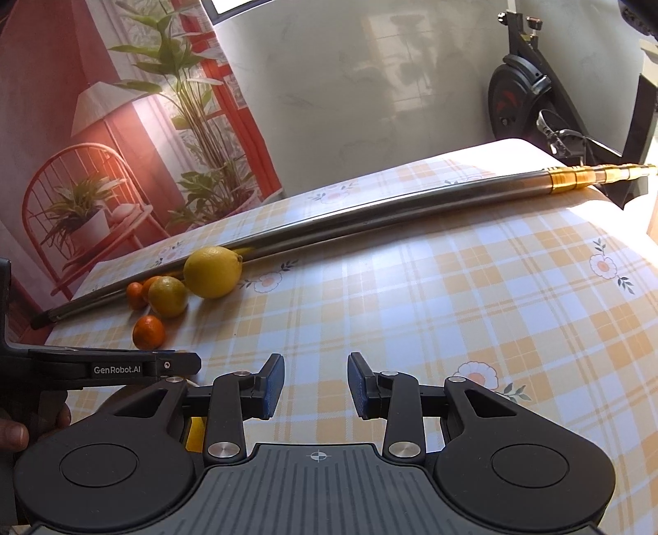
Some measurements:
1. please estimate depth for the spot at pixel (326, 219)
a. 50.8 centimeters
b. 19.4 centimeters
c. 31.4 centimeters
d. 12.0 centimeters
c
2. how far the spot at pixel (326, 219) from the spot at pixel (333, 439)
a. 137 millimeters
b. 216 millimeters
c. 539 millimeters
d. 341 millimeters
b
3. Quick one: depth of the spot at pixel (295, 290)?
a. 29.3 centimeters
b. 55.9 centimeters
a
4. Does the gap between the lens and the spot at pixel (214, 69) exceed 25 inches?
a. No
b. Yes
b
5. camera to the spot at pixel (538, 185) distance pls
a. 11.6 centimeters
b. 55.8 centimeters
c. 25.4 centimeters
c
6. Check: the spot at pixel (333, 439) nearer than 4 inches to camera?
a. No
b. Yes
a
